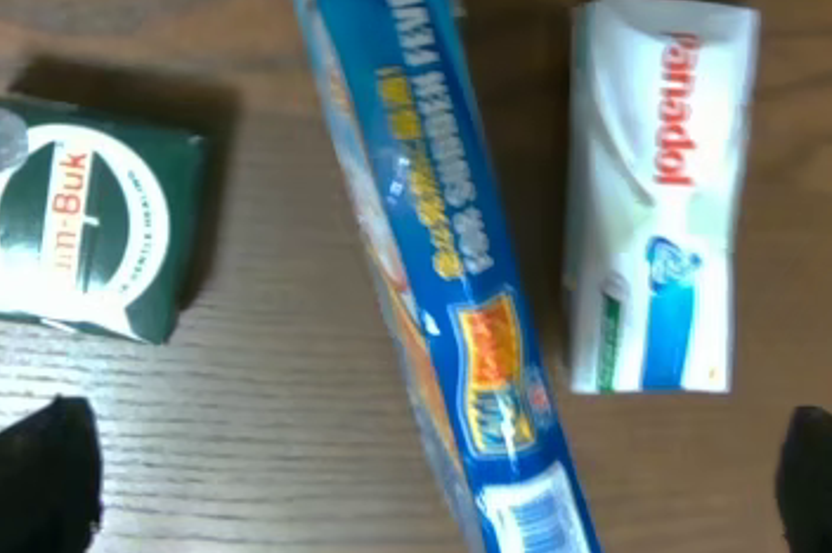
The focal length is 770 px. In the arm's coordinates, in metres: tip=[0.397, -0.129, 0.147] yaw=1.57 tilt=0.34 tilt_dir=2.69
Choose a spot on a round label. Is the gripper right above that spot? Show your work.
Round label: pixel (76, 223)
Where the gripper would land: (390, 312)
Offset right in the picture ≈ -0.082 m
Offset up in the picture ≈ 0.008 m
Picture right, in the arm's axes = (cos(yaw), sin(yaw)) = (cos(1.57), sin(1.57)) = (0.001, 1.000)
Picture up, in the arm's axes = (-sin(yaw), cos(yaw)) = (-1.000, 0.001)
Move = offset right × picture right + offset up × picture up = -0.082 × (0.001, 1.000) + 0.008 × (-1.000, 0.001) = (-0.008, -0.082) m
Goal = tip + move = (0.397, -0.129) + (-0.008, -0.082) = (0.389, -0.211) m
Distance to move = √((-0.008)² + (-0.082)²) = 0.082 m
Lined up (within 0.02 m)? 0.082 ≥ 0.02, so no
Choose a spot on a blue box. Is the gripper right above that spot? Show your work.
Blue box: pixel (424, 211)
Where the gripper would land: (390, 312)
Offset right in the picture ≈ 0.005 m
Offset up in the picture ≈ 0.024 m
Picture right, in the arm's axes = (cos(yaw), sin(yaw)) = (cos(1.57), sin(1.57)) = (0.001, 1.000)
Picture up, in the arm's axes = (-sin(yaw), cos(yaw)) = (-1.000, 0.001)
Move = offset right × picture right + offset up × picture up = 0.005 × (0.001, 1.000) + 0.024 × (-1.000, 0.001) = (-0.024, 0.005) m
Goal = tip + move = (0.397, -0.129) + (-0.024, 0.005) = (0.373, -0.124) m
Distance to move = √((-0.024)² + 0.005²) = 0.025 m
Lined up (within 0.02 m)? 0.025 ≥ 0.02, so no
